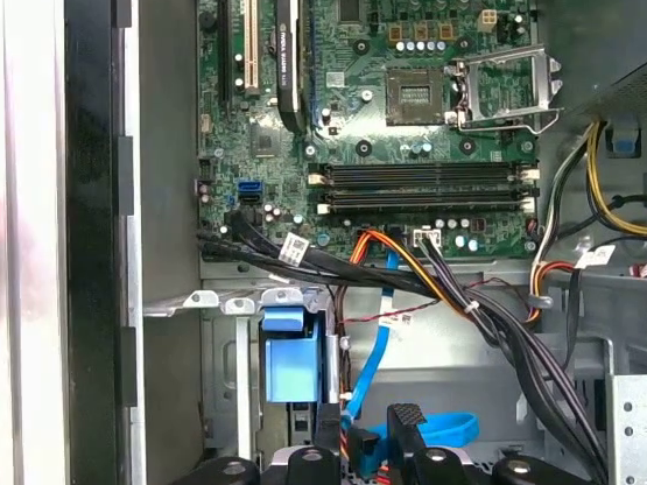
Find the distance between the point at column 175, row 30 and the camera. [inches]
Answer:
11.5 in.
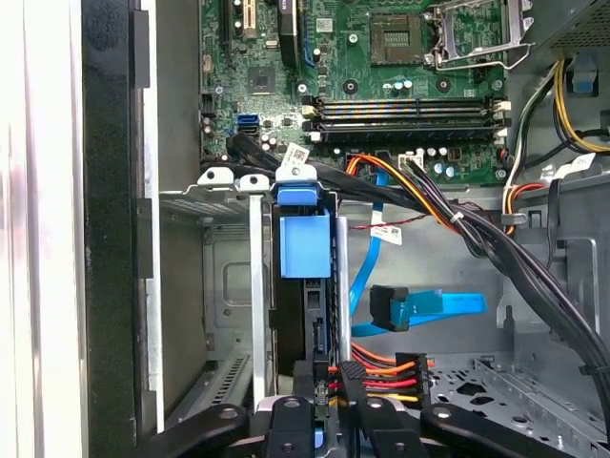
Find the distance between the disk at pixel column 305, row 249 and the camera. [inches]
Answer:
6.3 in.
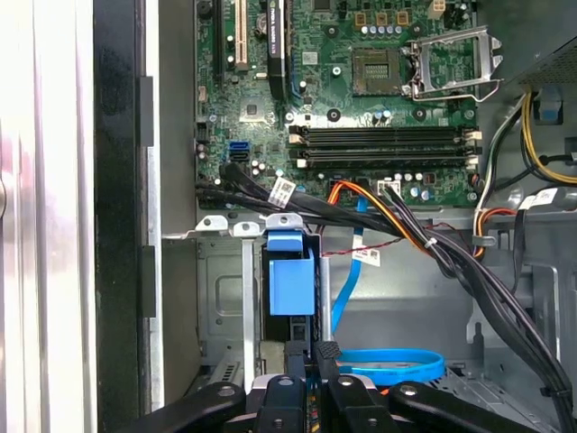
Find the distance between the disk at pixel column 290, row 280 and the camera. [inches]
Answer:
6.7 in.
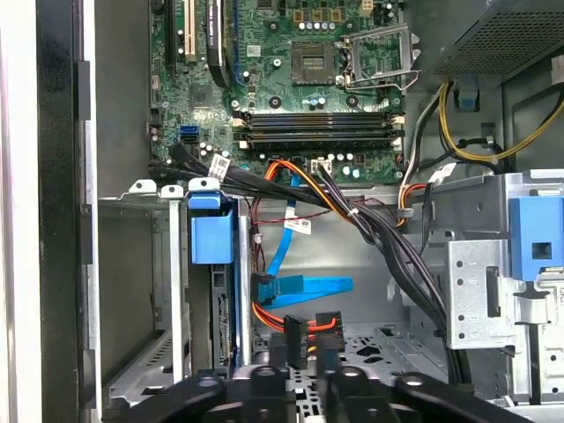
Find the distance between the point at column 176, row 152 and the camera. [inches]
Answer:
11.4 in.
